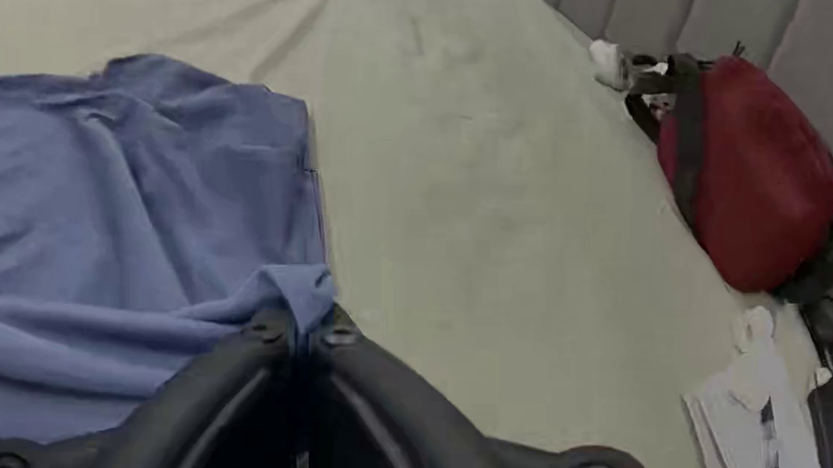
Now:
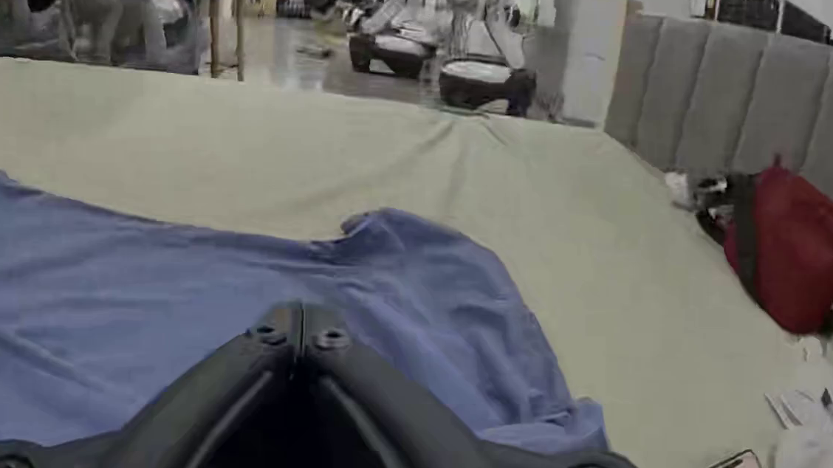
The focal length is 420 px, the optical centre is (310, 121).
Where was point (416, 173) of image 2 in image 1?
[249, 27]
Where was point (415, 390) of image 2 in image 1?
on the gripper
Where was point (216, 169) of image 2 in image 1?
[8, 45]
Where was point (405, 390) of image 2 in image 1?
on the gripper
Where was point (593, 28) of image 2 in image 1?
out of view
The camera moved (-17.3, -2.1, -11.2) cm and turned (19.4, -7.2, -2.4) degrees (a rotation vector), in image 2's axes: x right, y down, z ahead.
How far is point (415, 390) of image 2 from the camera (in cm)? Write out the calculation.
Match in image 1: it moves with the camera, so can't triangulate
Depth by eye ≈ 6.9 cm
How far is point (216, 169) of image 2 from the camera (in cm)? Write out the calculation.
Match in image 1: (8, 45)
Lens distortion: too large to triangulate
Depth by eye ≈ 57.8 cm
